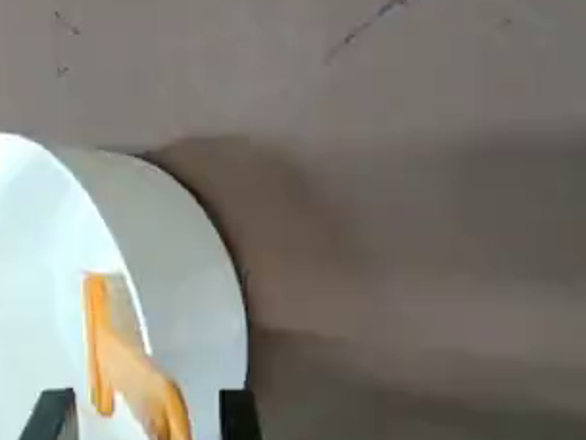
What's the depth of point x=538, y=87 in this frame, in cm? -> Depth: 15.2cm.
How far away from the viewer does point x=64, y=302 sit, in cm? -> I'd say 25.3cm.
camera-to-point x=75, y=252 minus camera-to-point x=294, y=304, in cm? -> Roughly 4.8cm farther from the camera.
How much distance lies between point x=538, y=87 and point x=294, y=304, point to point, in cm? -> Estimated: 8.4cm.
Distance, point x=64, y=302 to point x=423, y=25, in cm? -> Straight line: 15.7cm.
